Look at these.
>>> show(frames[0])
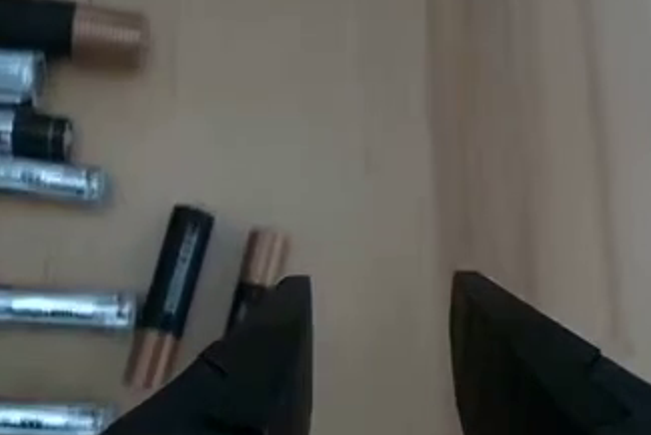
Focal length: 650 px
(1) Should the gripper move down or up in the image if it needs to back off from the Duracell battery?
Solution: up
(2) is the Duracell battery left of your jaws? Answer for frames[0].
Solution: yes
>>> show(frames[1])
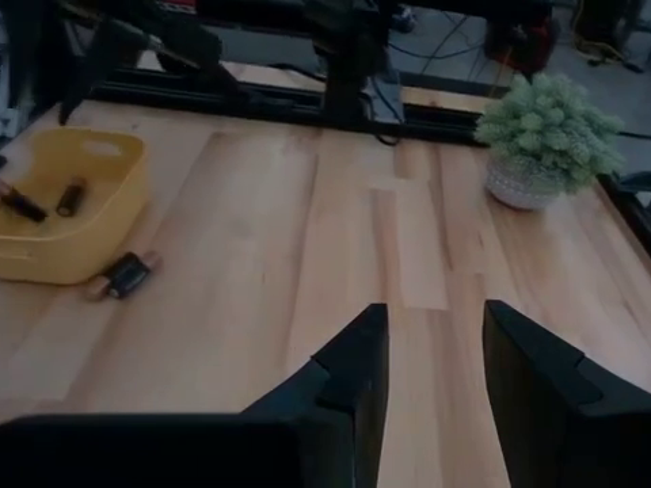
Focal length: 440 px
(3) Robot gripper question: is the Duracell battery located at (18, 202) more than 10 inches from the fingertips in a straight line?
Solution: yes
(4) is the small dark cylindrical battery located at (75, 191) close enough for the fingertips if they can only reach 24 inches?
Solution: yes
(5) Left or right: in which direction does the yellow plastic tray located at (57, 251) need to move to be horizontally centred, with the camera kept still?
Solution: right
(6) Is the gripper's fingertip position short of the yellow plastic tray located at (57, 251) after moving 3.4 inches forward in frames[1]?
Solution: yes
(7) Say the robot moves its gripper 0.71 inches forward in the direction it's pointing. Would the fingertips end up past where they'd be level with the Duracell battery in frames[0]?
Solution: no
